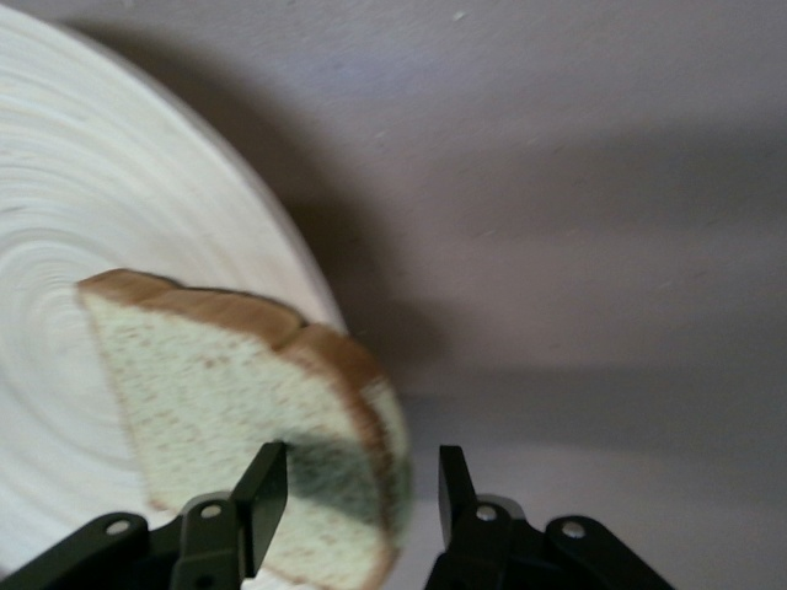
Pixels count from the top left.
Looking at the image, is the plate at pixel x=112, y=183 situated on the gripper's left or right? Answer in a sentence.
To reach the plate at pixel x=112, y=183, the hand has to go left.
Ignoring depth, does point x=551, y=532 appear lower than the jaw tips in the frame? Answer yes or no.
Yes.
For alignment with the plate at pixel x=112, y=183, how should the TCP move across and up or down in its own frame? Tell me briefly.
Shift 3.7 in to the left and 3.9 in up.
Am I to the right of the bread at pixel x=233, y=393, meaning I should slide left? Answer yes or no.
Yes
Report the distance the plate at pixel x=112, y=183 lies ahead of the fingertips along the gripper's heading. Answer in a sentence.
Along the gripper's pointing direction, the plate at pixel x=112, y=183 lies ahead of the fingertips by 1.0 in.
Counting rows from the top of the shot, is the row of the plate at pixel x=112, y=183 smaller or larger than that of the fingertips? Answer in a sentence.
The row number is smaller for the plate at pixel x=112, y=183.
